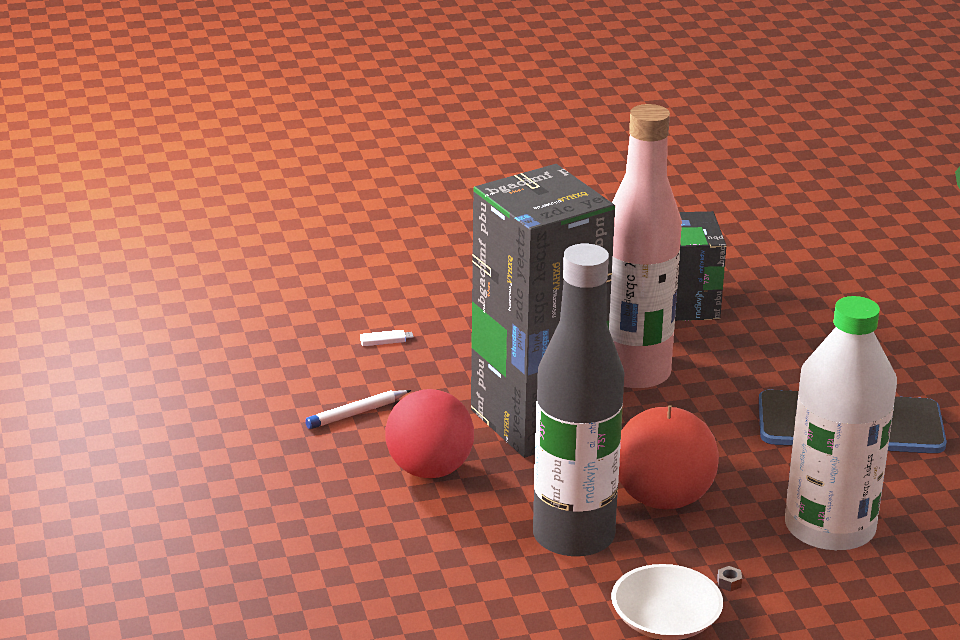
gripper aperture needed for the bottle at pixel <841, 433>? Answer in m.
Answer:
0.06 metres
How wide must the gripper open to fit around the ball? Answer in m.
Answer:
0.07 metres
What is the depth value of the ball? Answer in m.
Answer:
1.50 metres
